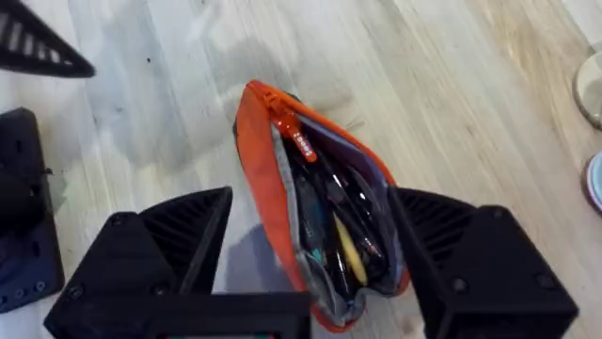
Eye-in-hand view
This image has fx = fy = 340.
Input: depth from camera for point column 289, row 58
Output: Roughly 389 mm from the viewpoint.
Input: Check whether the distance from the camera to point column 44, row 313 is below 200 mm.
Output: no
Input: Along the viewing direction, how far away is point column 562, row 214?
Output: 337 mm, roughly.
